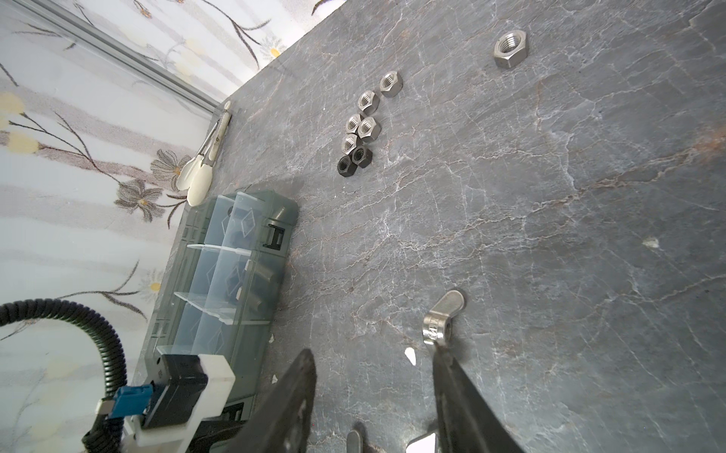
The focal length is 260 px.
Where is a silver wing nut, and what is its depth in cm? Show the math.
Pixel: (441, 318)
Edge pixels: (430, 344), (454, 290)
Apparent span = √((454 − 430)² + (344 − 290)²) = 59 px
Real span ≈ 4.0 cm
Depth = focal length × real span ÷ apparent span = 260 × 4.0 ÷ 59 = 17.6 cm
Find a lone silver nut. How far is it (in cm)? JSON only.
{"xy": [511, 48], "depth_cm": 21.7}
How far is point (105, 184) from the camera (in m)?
0.59
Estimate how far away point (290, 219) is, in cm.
33.4
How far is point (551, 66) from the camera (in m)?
0.20
